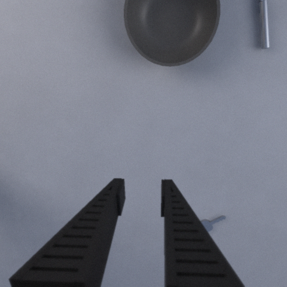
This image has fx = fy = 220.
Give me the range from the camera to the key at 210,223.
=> 32.0cm.
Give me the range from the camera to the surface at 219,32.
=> 23.0cm.
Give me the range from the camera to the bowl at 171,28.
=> 23.1cm.
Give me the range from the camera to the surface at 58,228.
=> 35.8cm.
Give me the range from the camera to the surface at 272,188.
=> 29.2cm.
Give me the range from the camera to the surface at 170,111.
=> 26.8cm.
